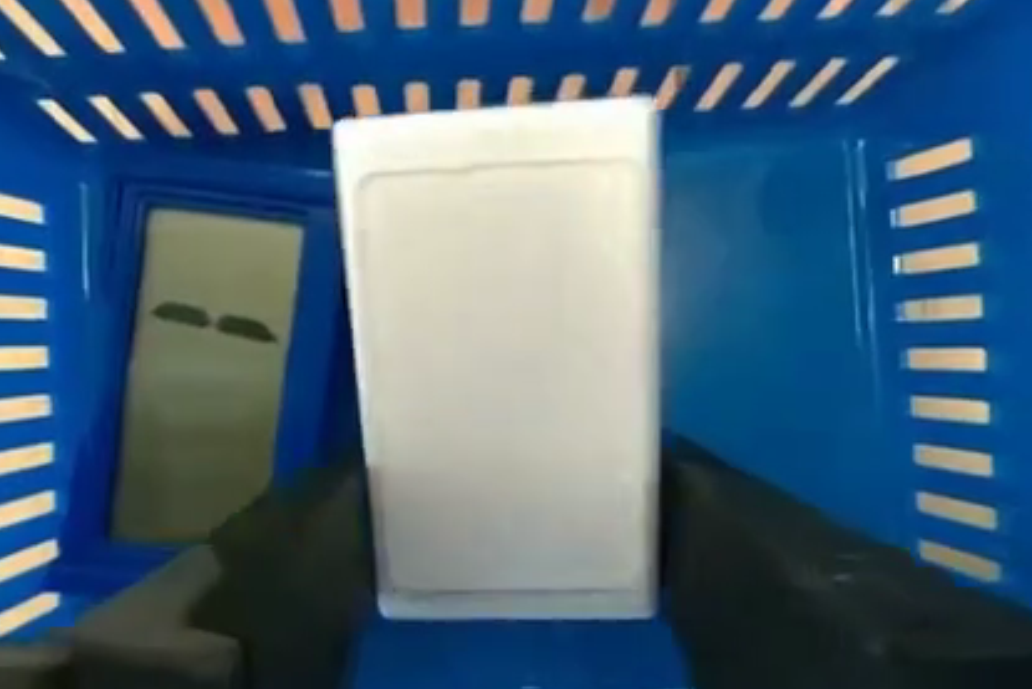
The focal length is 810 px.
How far back from the lens is the flat white block seen at 498,356?
(A) 0.06 m
(B) 0.16 m
(C) 0.10 m
C
check: width of the flat white block seen at 498,356 < 0.077 m?
(A) Yes
(B) No
A
